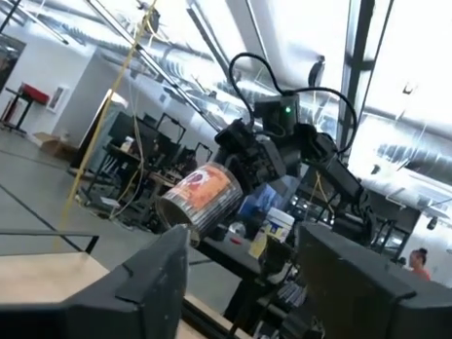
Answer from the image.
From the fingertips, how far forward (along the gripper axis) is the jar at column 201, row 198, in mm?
254 mm

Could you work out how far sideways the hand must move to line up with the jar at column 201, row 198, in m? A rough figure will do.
left 0.02 m

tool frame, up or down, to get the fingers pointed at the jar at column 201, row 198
down

